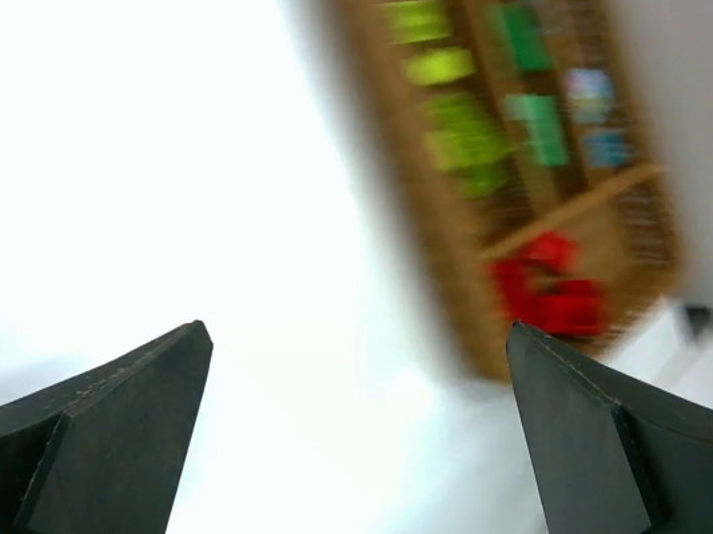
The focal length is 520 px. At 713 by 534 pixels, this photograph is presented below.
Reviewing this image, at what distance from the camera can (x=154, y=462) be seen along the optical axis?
0.116m

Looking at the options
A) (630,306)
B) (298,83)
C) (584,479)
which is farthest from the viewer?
(630,306)

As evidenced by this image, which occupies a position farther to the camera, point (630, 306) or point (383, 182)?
point (630, 306)

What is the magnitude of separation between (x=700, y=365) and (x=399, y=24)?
0.546 m

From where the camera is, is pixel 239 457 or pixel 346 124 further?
pixel 346 124

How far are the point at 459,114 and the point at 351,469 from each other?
28.8cm

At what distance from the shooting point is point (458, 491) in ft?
1.403

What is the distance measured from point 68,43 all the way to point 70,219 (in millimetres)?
105

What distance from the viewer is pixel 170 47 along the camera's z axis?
13.52 inches

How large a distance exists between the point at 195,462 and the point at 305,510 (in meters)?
0.086

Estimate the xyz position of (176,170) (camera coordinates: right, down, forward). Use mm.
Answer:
(-114, -62, 338)

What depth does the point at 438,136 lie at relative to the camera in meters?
0.403

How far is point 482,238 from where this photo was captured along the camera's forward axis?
1.457ft

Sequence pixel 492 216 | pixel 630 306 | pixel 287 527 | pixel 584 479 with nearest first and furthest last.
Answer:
pixel 584 479, pixel 287 527, pixel 492 216, pixel 630 306

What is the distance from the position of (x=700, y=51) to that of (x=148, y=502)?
655mm

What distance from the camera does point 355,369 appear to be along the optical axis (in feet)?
1.280

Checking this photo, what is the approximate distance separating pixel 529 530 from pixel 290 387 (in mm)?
274

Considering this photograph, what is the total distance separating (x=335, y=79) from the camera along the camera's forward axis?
404 millimetres

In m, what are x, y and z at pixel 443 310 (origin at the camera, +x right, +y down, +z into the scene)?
(0.072, 0.036, 0.428)

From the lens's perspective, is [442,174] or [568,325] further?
[568,325]

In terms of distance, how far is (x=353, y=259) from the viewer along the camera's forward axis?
39.7cm

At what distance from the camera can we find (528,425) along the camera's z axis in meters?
0.129

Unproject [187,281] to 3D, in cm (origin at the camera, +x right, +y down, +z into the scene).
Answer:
(-10.6, 0.9, 33.5)
